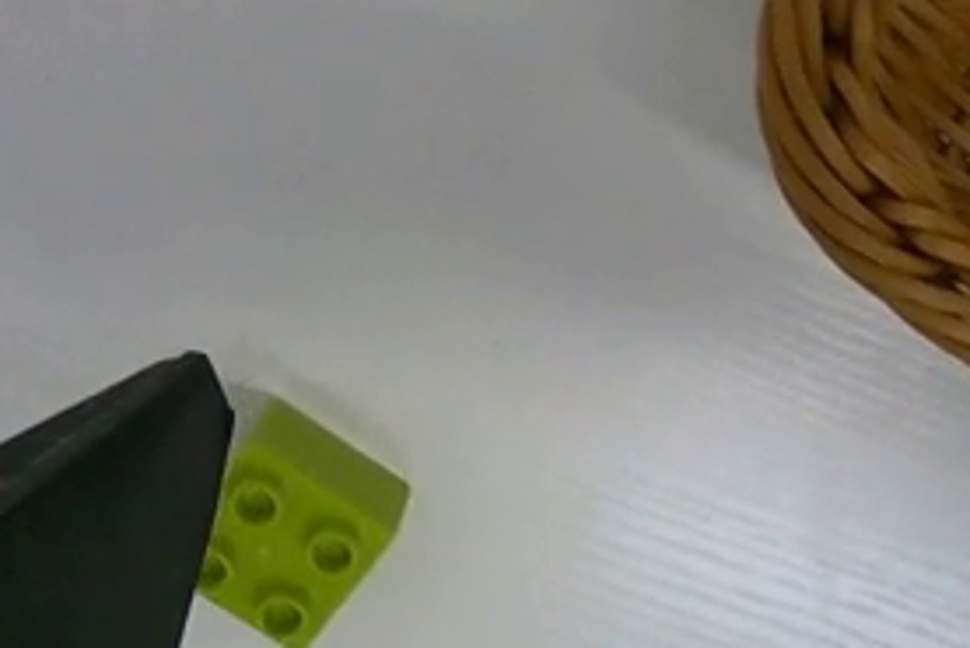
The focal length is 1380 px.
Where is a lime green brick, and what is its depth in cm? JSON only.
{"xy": [309, 509], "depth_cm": 24.2}
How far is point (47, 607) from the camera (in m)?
0.11
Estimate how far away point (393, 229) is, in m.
0.25
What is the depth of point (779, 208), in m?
0.25
